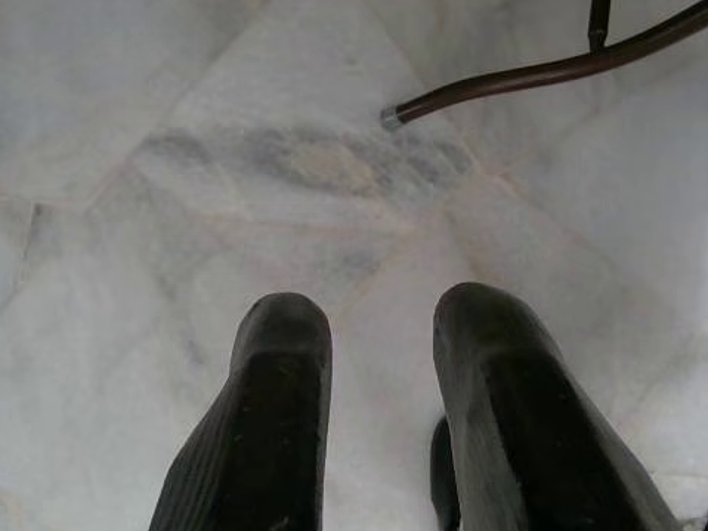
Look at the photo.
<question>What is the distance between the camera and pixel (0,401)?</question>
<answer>About 27 inches.</answer>
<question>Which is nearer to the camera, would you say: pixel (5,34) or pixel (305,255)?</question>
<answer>Pixel (305,255).</answer>
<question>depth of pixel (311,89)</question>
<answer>About 29 inches.</answer>
